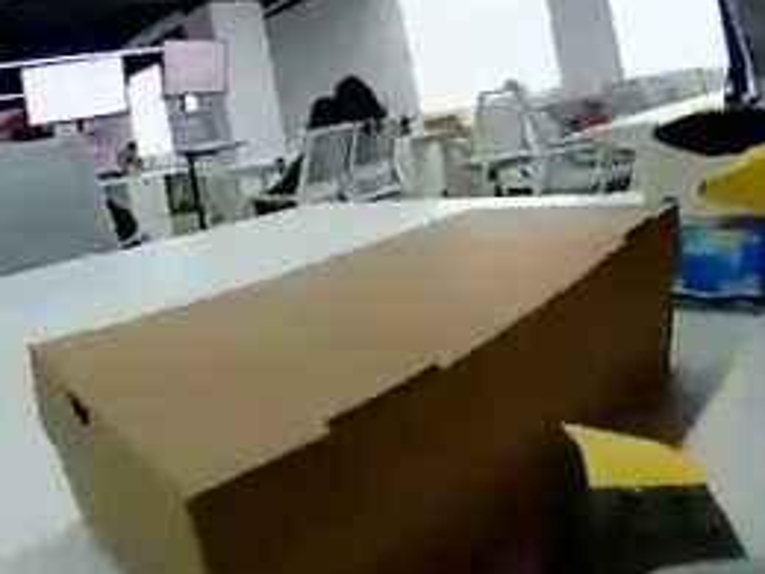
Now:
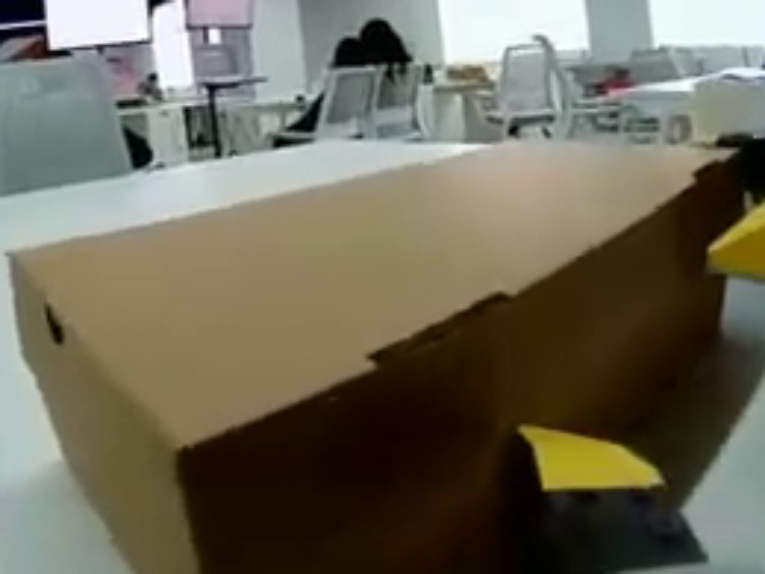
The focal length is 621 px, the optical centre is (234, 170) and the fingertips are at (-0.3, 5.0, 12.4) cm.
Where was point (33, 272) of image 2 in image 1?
[53, 361]
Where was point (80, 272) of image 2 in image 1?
[96, 357]
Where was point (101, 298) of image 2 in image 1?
[115, 377]
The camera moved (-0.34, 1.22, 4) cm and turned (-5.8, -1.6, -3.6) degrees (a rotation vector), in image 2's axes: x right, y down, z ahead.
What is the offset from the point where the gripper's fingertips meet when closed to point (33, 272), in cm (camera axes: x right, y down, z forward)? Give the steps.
In image 1: (53, 361)
Lens distortion: too large to triangulate
Depth by eye ≈ 18.8 cm
Right of the camera ≈ -6.4 cm
Down from the camera ≈ 3.2 cm
Offset = (right, down, depth) - fingertips = (-6.4, 3.2, 18.8) - (-0.3, 5.0, 12.4) = (-6.1, -1.8, 6.4) cm
Would closing now pinch that exact spot? no
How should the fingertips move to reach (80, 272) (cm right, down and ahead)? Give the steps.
In image 1: (96, 357)
Lens distortion: too large to triangulate
Depth by eye ≈ 18.6 cm
Right of the camera ≈ -4.7 cm
Down from the camera ≈ 3.2 cm
Offset = (right, down, depth) - fingertips = (-4.7, 3.2, 18.6) - (-0.3, 5.0, 12.4) = (-4.4, -1.8, 6.2) cm
Would closing now pinch that exact spot? no
